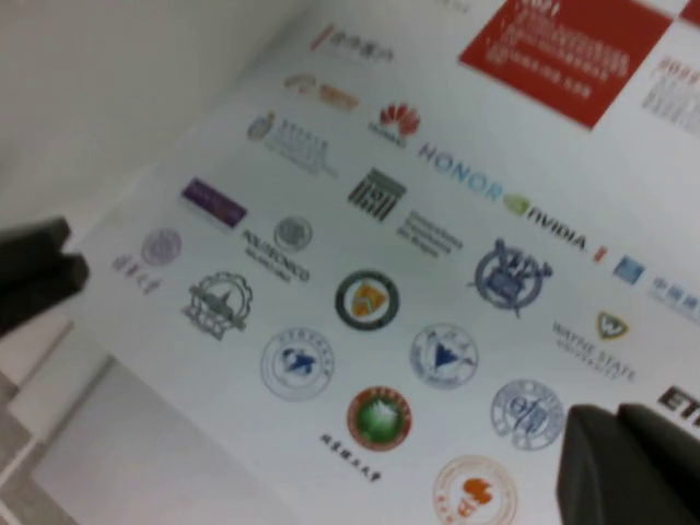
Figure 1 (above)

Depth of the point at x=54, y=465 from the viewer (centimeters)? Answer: The distance from the camera to the point at x=54, y=465 comes out to 20.0 cm.
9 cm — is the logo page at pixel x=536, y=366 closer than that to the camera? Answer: no
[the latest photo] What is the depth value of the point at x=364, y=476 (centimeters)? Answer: Seen from the camera, the point at x=364, y=476 lies at a depth of 17.5 cm.
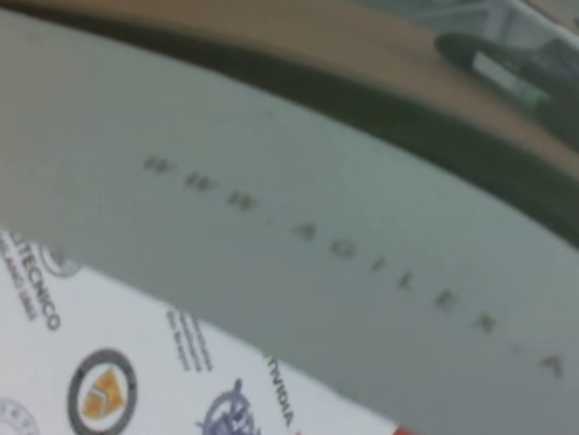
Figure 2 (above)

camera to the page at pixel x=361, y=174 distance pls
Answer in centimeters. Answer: From where the picture was taken, the page at pixel x=361, y=174 is about 12.3 cm away.
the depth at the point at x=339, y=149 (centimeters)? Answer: The point at x=339, y=149 lies at roughly 12.7 cm from the camera.
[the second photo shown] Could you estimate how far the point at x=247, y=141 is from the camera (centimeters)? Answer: The camera sees the point at x=247, y=141 at a depth of 12.3 cm.
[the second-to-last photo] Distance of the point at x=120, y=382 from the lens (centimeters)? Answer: From the lens, the point at x=120, y=382 is about 20.3 cm away.
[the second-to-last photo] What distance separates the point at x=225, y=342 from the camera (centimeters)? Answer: Looking through the camera, the point at x=225, y=342 is about 19.0 cm away.
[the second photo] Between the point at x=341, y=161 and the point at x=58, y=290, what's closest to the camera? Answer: Between the point at x=341, y=161 and the point at x=58, y=290, the one more in the foreground is the point at x=341, y=161.
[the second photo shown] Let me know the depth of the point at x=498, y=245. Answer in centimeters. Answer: From the lens, the point at x=498, y=245 is about 12.1 cm away.
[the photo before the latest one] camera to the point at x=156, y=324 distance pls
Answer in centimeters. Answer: The depth of the point at x=156, y=324 is 19.8 cm.
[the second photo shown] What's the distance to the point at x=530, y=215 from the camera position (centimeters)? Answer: The point at x=530, y=215 has a depth from the camera of 12.9 cm.
